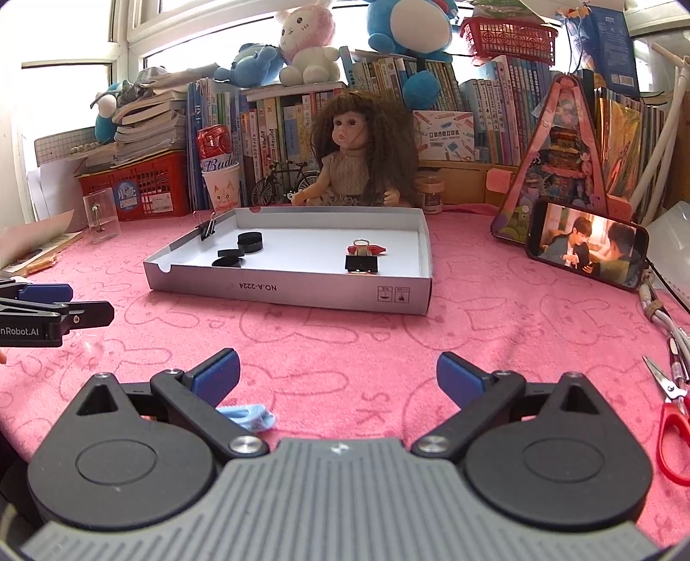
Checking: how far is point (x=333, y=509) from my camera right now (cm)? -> 3.9 cm
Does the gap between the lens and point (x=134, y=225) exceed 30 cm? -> yes
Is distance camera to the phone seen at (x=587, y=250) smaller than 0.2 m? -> no
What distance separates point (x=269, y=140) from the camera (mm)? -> 621 mm
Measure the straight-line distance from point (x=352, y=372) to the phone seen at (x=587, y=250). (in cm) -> 32.3 cm
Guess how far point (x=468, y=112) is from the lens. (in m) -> 0.513 m
